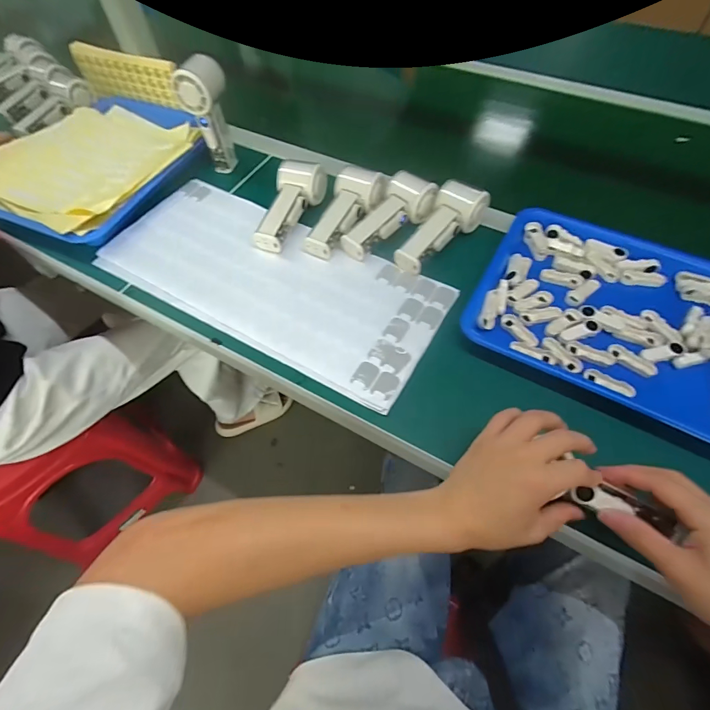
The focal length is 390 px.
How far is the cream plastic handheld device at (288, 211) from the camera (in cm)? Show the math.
Edge pixels: (309, 163), (275, 254)
True size ≈ 13.9 cm
Size in pixels = √((309 - 275)² + (254 - 163)²) = 97 px
Distance = focal length × true size / size in pixels = 390 × 13.9 / 97 = 55.9 cm
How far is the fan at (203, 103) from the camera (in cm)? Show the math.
Edge pixels: (201, 53), (217, 172)
True size ≈ 18.3 cm
Size in pixels = √((217 - 201)² + (172 - 53)²) = 120 px
Distance = focal length × true size / size in pixels = 390 × 18.3 / 120 = 59.5 cm
